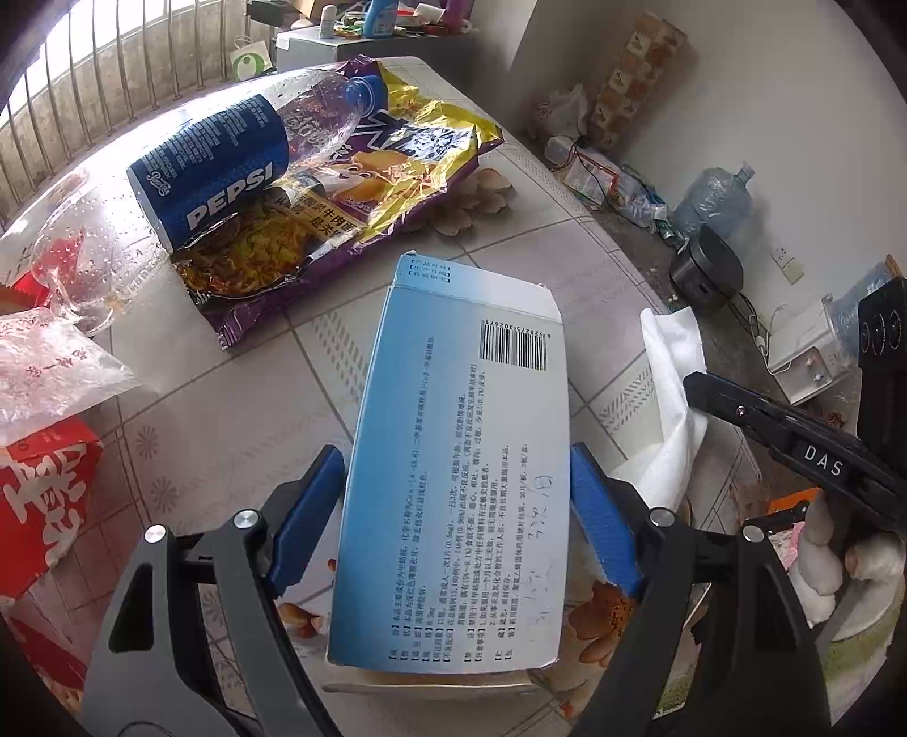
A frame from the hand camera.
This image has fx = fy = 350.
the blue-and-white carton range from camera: 8.8 cm
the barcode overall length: 2.6 cm
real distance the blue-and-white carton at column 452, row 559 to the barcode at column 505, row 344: 7.6 cm
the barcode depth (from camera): 12.6 cm
